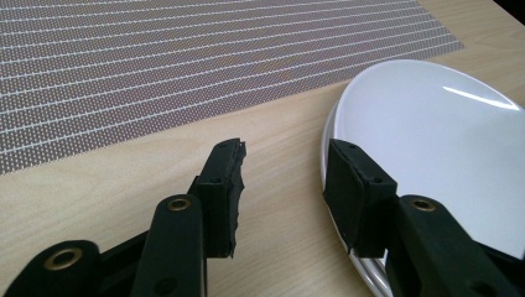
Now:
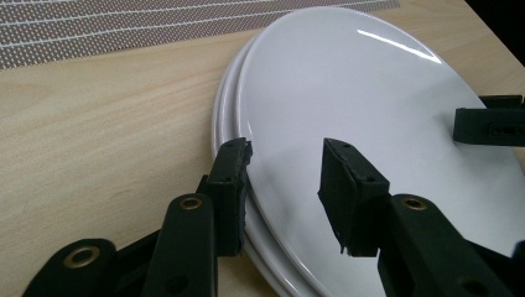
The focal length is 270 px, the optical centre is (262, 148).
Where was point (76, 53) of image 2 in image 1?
[212, 113]
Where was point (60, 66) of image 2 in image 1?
[203, 123]
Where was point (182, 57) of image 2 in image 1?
[286, 111]
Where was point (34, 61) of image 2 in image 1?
[187, 121]
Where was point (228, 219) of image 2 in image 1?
on the gripper
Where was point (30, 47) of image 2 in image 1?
[183, 111]
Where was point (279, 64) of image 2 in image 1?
[368, 114]
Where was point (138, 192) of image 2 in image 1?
[267, 223]
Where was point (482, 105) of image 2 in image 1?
out of view
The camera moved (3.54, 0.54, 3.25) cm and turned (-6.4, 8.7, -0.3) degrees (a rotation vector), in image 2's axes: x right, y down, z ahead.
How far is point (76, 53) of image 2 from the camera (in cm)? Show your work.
In image 1: (212, 113)
Lens distortion: small
Corrected for the turn = (212, 113) rotated by (6.4, -8.7, 0.3) degrees = (167, 79)
Parallax in x = 167 - 76 = 91 px
Pixels from centre = 167 - 262 = -95 px
Depth = (focal length × move right - pixels from centre × move ahead) / parallax = (270 × 3.54 - (-95) × 3.25) / 91 = (955.8 - (-308.75)) / 91 = 1264.55 / 91 = 13.9 cm
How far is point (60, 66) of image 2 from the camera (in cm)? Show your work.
In image 1: (203, 123)
Lens distortion: small
Corrected for the turn = (203, 123) rotated by (6.4, -8.7, 0.3) degrees = (157, 90)
Parallax in x = 157 - 60 = 97 px
Pixels from centre = 157 - 262 = -105 px
Depth = (focal length × move right - pixels from centre × move ahead) / parallax = (270 × 3.54 - (-105) × 3.25) / 97 = (955.8 - (-341.25)) / 97 = 1297.05 / 97 = 13.4 cm
